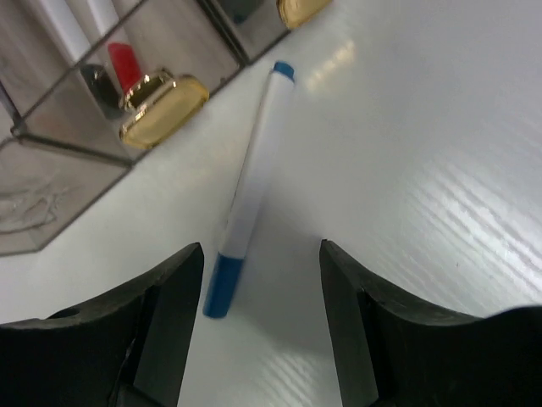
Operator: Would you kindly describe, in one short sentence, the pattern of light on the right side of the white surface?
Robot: There are faint, parallel pale stripes of reflected light.
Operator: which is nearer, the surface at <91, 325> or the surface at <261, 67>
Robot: The surface at <91, 325> and the surface at <261, 67> differ in depth, and the closer of them is the surface at <91, 325>.
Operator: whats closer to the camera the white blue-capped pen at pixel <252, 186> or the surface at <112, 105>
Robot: Between the white blue-capped pen at pixel <252, 186> and the surface at <112, 105>, the one closer to the camera is the surface at <112, 105>.
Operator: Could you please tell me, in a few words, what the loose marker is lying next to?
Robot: A clear box with dark edges
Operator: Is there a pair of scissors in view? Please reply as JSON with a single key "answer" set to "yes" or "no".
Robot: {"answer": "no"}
